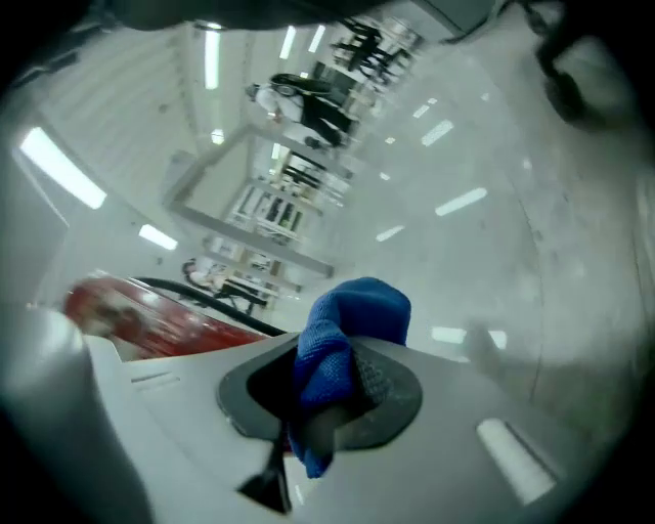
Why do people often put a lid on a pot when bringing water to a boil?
A lid traps heat and steam, so the water boils sooner.

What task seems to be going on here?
A gripper seems to be picking up or carrying a blue cloth.

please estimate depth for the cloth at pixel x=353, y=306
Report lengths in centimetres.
10.5 centimeters.

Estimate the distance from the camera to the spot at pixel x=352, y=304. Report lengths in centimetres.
10.5 centimeters.

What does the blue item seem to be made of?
It seems to be made of a soft woven or knitted fabric.

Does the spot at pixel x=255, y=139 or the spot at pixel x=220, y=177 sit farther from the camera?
The spot at pixel x=255, y=139.

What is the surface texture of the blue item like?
Bumpy, like a waffle or mesh weave

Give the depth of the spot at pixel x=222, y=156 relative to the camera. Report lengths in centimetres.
59.8 centimeters.

